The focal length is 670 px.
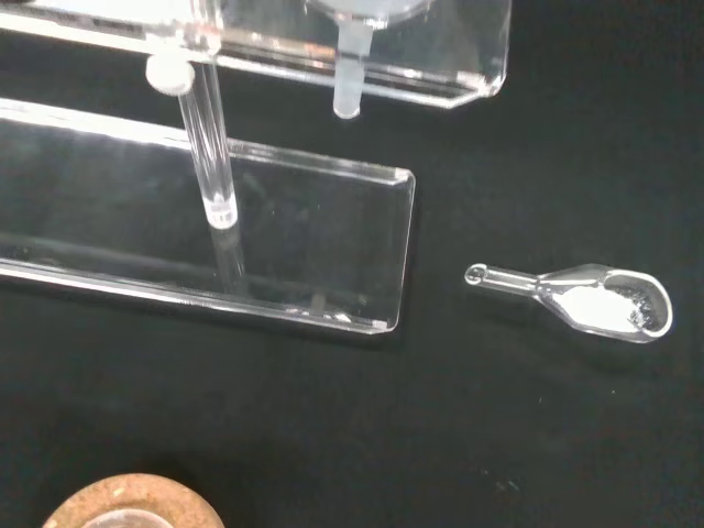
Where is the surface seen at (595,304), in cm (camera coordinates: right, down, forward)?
(12.6, 2.0, 35.3)

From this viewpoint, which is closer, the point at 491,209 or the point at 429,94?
the point at 429,94

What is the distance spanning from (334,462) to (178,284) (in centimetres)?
11.8

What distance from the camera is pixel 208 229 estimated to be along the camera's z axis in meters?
0.354

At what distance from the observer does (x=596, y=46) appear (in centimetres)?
43.3

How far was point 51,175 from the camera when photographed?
0.357 metres

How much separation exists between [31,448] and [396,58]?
0.243m

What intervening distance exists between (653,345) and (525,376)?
0.240ft

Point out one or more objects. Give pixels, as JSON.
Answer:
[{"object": "clear spoon", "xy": [583, 300]}]

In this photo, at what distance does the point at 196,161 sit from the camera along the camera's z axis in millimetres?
294

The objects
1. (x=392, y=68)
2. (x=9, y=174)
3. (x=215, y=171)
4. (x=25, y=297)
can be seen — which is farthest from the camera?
(x=9, y=174)

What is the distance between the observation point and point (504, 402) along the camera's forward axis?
33.5 cm

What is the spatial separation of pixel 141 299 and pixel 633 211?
274 mm

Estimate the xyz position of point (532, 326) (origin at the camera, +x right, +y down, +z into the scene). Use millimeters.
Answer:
(93, 32, 353)

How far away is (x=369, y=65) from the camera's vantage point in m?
0.181

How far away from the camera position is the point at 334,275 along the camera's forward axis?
0.352 metres

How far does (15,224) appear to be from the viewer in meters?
0.345

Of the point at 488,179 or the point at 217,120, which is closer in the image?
the point at 217,120
